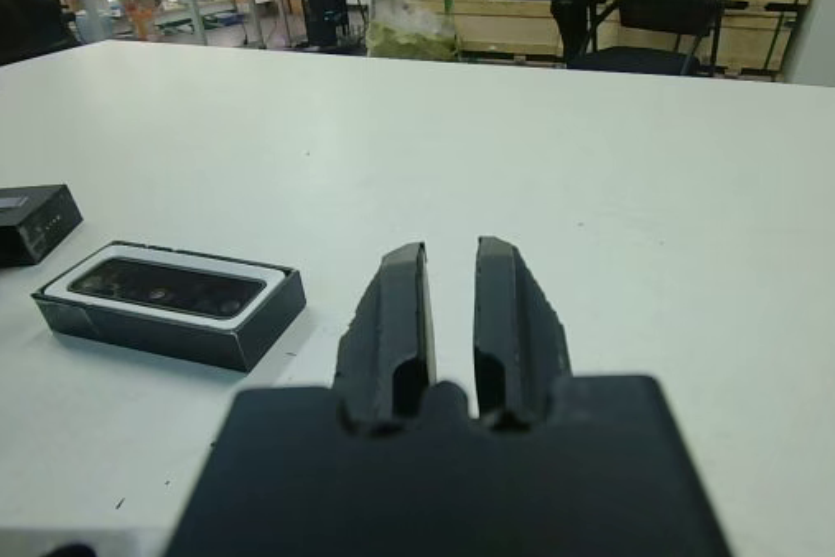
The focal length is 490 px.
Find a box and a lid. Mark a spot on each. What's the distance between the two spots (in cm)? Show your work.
Box: at (178, 322), depth: about 19.7 cm
Lid: at (12, 221), depth: about 26.2 cm
Gap across the image: about 13.8 cm
Depth gap = 26.2 - 19.7 = 6.5 cm
Straight-line distance = sqrt(gap across the image^2 + depth gap^2) = sqrt(13.8^2 + 6.5^2) = 15.3 cm
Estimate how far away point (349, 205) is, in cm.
33.0
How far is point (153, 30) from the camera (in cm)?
365.9
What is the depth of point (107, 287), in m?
0.22
